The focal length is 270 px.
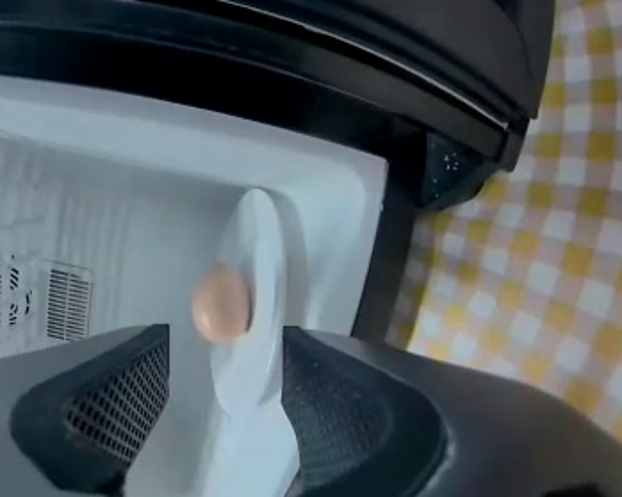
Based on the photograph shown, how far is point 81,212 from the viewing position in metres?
0.204

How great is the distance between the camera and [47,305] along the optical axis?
0.679 feet

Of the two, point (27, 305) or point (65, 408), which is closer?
point (65, 408)

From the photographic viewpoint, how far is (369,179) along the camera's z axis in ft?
0.343

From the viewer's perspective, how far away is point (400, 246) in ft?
0.379

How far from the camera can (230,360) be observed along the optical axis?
0.184 m

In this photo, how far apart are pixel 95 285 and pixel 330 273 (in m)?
0.256

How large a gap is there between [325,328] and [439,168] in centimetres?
8.2

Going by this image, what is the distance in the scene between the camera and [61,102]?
1.97 inches

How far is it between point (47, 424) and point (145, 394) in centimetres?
5.8

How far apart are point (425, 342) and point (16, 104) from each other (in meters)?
0.199

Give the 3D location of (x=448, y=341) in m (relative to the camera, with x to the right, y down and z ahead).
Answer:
(0.065, 0.043, 0.128)

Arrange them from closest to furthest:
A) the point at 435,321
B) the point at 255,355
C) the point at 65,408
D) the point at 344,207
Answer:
the point at 65,408 → the point at 344,207 → the point at 435,321 → the point at 255,355

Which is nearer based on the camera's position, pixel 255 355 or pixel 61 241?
pixel 255 355

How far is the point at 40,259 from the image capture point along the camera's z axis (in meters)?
0.191

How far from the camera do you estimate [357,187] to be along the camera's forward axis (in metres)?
0.108

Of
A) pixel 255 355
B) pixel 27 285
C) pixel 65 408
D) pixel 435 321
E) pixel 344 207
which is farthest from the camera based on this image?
pixel 27 285

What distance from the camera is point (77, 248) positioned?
21.1 cm

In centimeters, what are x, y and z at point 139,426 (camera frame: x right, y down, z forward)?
(-6.1, 7.6, 8.7)

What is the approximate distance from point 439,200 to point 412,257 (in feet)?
0.142

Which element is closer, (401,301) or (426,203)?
(426,203)

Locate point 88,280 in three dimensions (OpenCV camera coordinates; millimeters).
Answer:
(-228, 45, 223)
